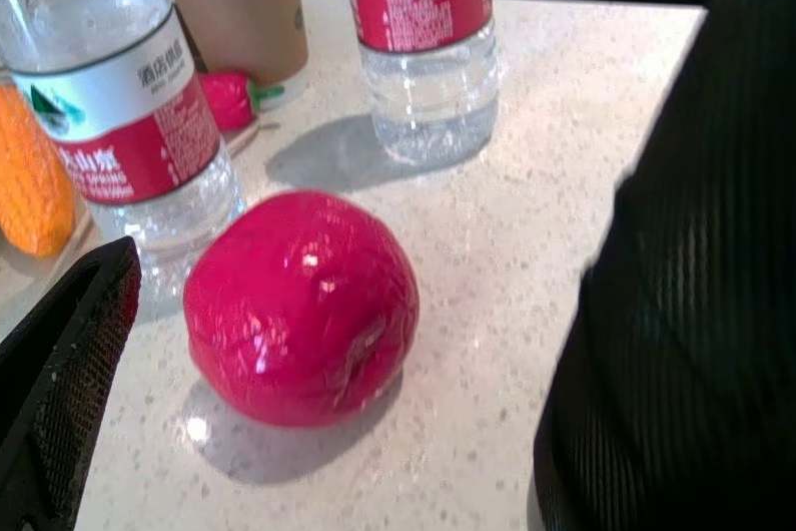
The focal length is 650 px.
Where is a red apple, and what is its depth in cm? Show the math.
Position in the image: (298, 307)
Opposite edges: (218, 393), (388, 229)
Apparent size = sqrt((388 - 218)^2 + (393 - 229)^2) = 236 px
Real size ≈ 7.7 cm
Depth = focal length * real size / apparent size = 650 * 7.7 / 236 = 21.2 cm
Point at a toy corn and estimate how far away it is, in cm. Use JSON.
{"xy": [18, 169], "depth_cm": 33.4}
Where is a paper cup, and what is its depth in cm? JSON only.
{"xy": [236, 4], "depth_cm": 34.7}
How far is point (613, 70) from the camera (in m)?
0.352
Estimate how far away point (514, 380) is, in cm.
23.5
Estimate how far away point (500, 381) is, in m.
0.236
